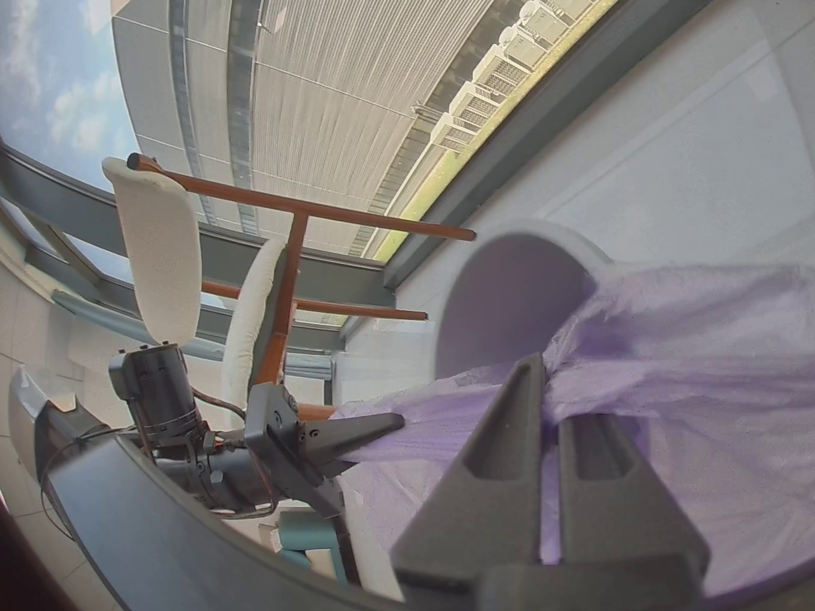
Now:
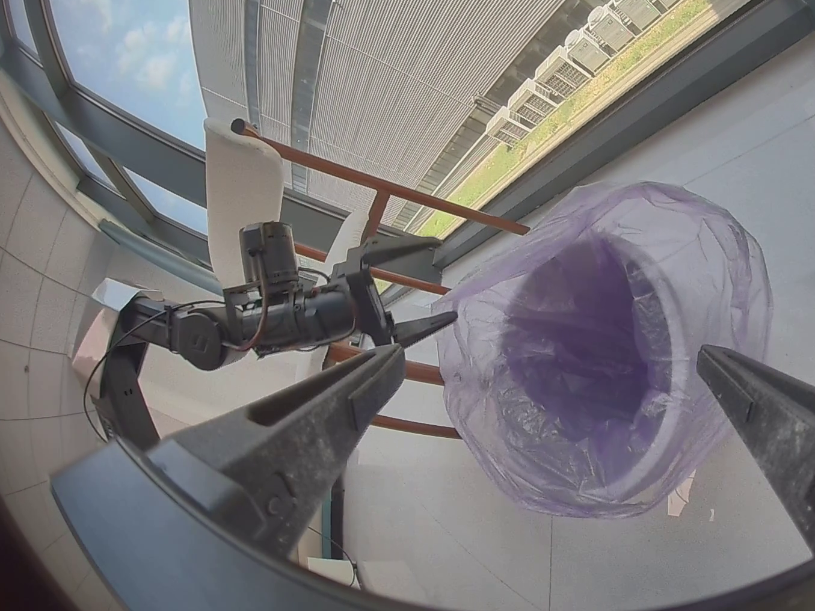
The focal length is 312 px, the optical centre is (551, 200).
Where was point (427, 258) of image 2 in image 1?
[377, 281]
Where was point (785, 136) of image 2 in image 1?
[739, 82]
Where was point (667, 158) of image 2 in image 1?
[609, 129]
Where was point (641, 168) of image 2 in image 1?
[581, 144]
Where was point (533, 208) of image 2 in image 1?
[475, 208]
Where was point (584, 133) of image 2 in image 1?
[516, 117]
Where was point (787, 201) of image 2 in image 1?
[753, 153]
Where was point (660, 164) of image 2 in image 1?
[600, 137]
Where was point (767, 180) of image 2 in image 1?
[726, 133]
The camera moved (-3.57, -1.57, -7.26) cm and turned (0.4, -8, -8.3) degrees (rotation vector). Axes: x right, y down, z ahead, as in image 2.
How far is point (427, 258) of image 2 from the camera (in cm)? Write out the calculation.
Match in image 1: (377, 281)
Lens distortion: too large to triangulate
Estimated depth ≈ 130.5 cm
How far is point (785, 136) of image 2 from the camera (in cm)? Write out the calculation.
Match in image 1: (739, 82)
Lens distortion: too large to triangulate
Estimated depth ≈ 37.4 cm
